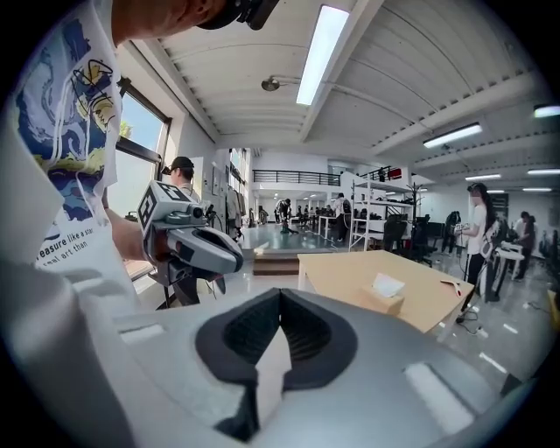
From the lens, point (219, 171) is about 77.4 in away.
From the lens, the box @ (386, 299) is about 15.0 in away.
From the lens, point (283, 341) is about 45.2 in away.
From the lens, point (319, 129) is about 90.2 in away.
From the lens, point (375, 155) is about 110.0 in away.
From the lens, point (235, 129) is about 93.7 in away.
